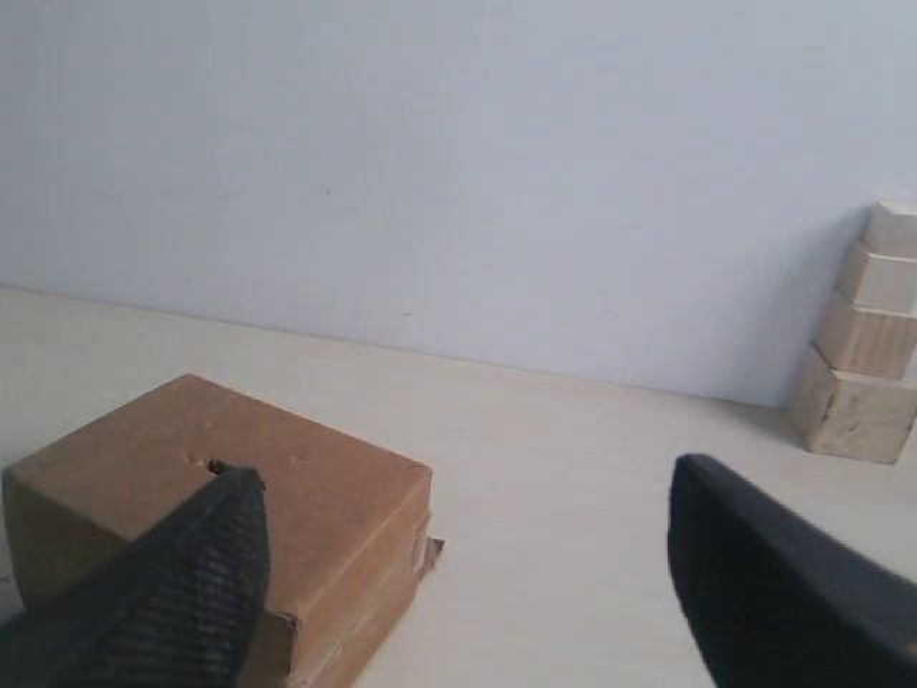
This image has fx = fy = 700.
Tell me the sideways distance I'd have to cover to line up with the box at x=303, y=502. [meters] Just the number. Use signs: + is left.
0.081

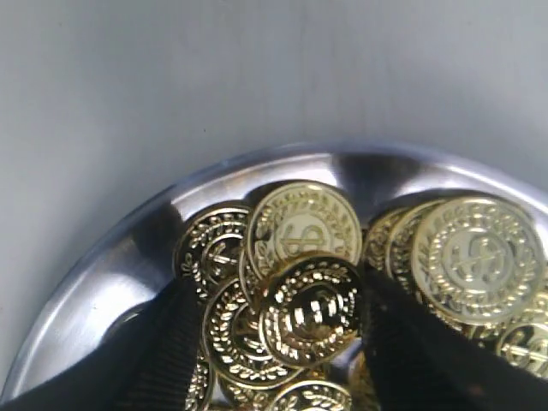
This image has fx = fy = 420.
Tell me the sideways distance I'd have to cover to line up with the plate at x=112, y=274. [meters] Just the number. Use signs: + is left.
0.049

